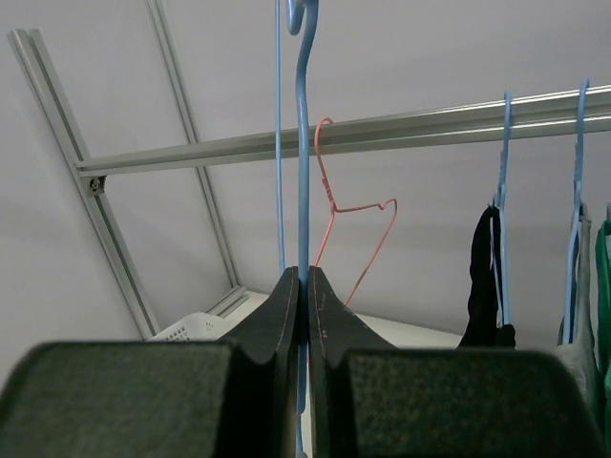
Comparing the spot at pixel x=262, y=256 with the spot at pixel x=283, y=30, the object at greater depth is the spot at pixel x=262, y=256.
Between the spot at pixel x=387, y=37 and the spot at pixel x=457, y=284, the one that lies farther from the camera is the spot at pixel x=457, y=284.
The spot at pixel x=358, y=156 appears at a camera distance of 79.4 centimeters.
Between the spot at pixel x=283, y=30 and the spot at pixel x=387, y=37, the distance is 23.1 centimeters.
Of the spot at pixel x=293, y=318 and the spot at pixel x=189, y=174, the one farther from the camera is the spot at pixel x=189, y=174.
